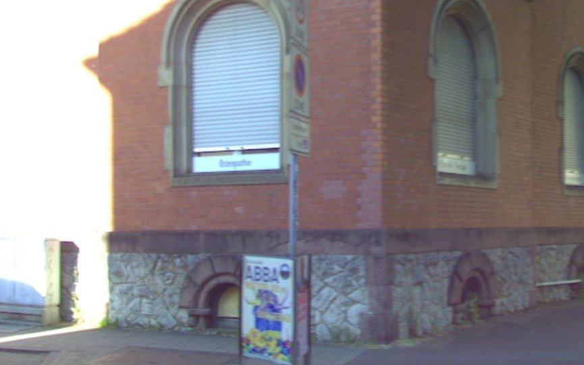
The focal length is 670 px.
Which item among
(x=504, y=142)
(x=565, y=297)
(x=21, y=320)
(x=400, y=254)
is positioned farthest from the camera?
(x=565, y=297)

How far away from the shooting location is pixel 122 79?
9749 mm

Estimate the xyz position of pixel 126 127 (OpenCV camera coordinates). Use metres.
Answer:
(-2.37, -0.76, 9.71)

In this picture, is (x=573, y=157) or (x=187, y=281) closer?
(x=187, y=281)

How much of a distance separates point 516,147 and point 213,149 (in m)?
4.95

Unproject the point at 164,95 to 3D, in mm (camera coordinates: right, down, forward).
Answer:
(-1778, -1171, 9469)

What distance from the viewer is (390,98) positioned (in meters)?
8.30

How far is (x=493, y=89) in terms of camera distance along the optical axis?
10.6 metres

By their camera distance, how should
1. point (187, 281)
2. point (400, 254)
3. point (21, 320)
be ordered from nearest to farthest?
point (400, 254)
point (187, 281)
point (21, 320)

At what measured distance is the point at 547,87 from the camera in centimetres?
1223

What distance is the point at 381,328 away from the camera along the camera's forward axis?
799cm

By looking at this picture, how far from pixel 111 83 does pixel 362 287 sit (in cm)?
467

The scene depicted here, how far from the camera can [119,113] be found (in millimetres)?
9764

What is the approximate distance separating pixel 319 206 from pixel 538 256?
4.70 m

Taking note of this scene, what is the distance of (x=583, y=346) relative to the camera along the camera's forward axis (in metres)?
8.08

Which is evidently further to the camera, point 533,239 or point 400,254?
point 533,239

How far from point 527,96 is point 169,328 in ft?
22.4

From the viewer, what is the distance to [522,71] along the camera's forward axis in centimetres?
1122

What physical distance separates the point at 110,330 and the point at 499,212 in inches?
238

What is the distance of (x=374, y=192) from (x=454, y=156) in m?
2.31

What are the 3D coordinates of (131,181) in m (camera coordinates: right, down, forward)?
(-2.29, -0.01, 9.61)

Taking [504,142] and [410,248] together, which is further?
[504,142]

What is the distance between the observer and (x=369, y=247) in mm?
8149
